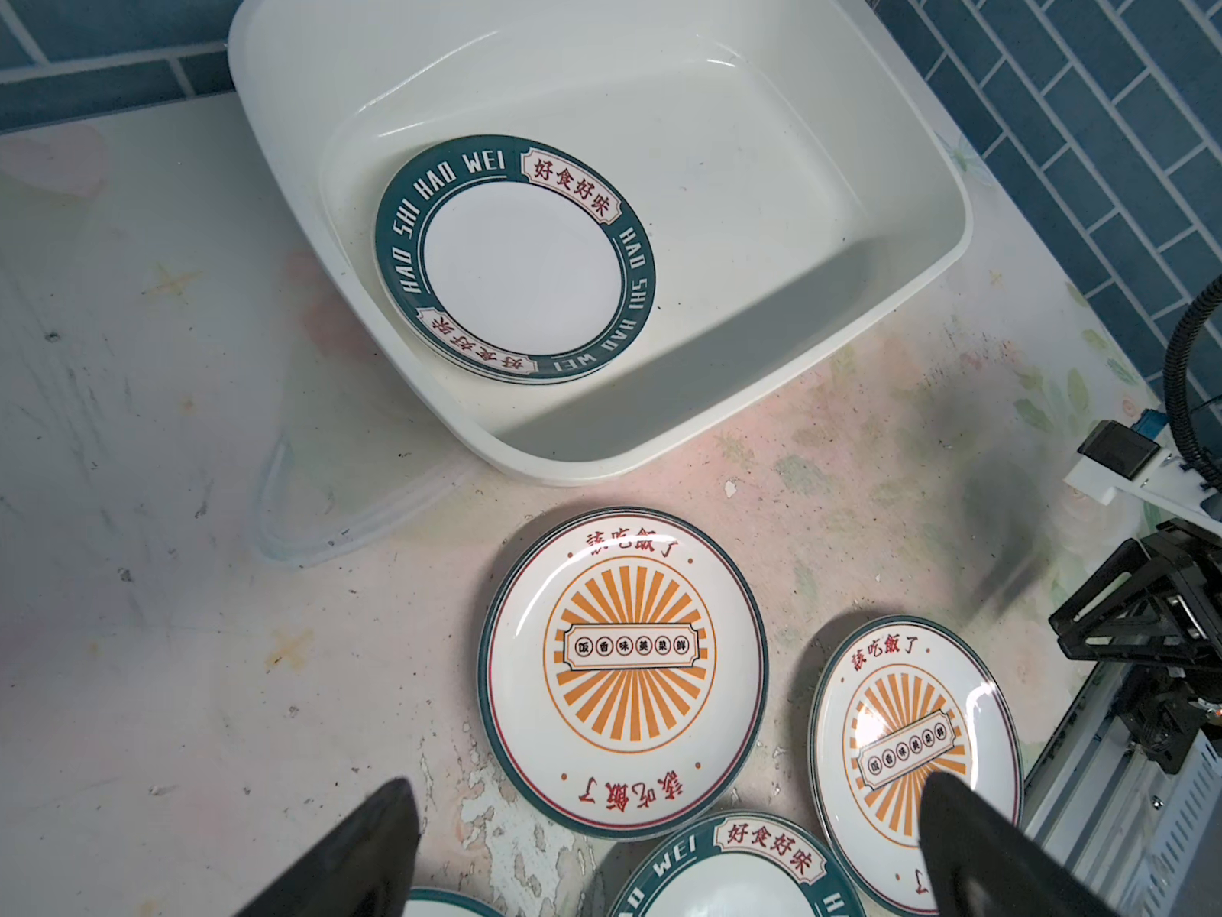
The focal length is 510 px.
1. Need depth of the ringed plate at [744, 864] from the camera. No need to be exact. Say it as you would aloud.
Thirty-one centimetres
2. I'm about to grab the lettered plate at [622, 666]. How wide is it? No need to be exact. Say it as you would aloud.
Eighteen centimetres
